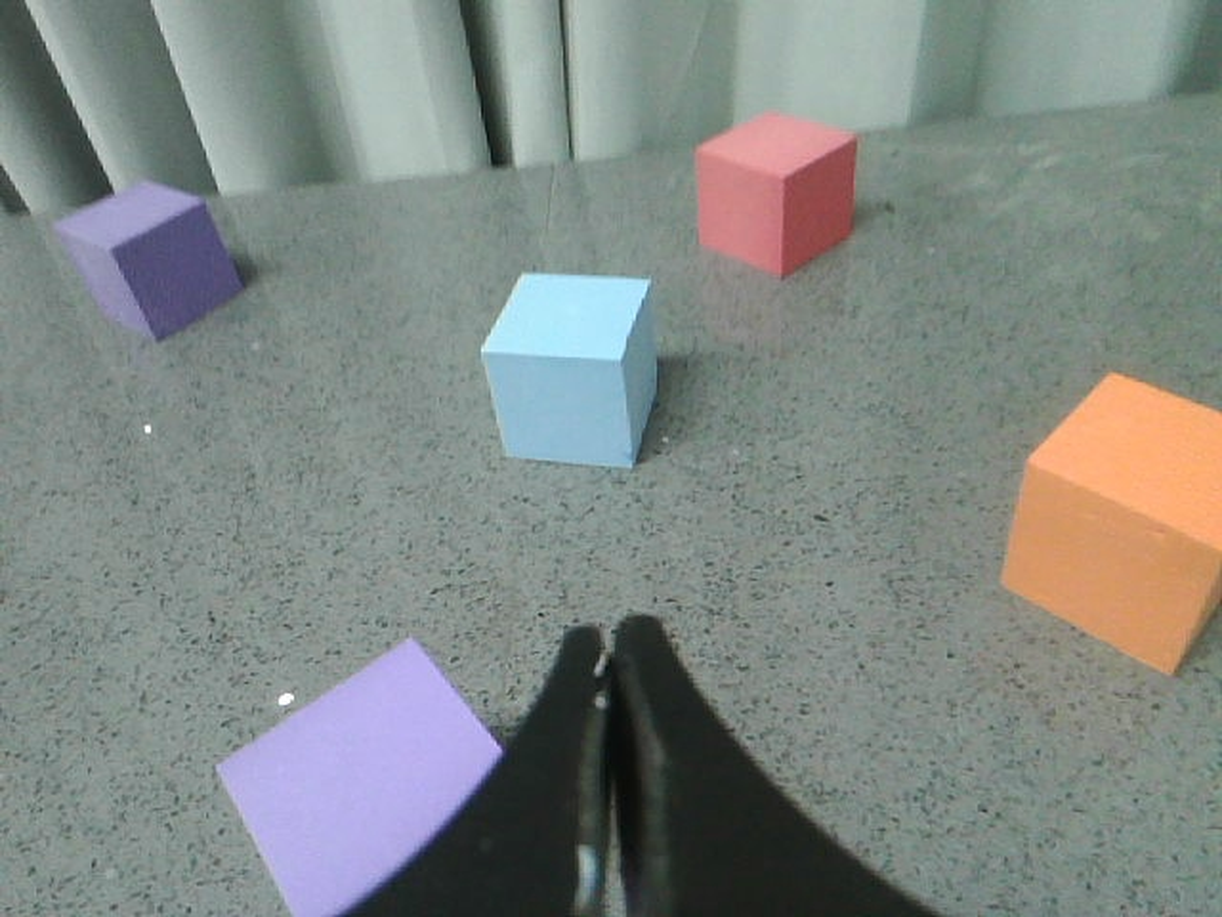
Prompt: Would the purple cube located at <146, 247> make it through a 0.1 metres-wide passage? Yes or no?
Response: yes

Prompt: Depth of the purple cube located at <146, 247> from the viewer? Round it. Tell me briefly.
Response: Its depth is about 0.50 metres.

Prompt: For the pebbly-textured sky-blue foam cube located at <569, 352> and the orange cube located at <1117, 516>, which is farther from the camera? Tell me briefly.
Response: The more distant is the pebbly-textured sky-blue foam cube.

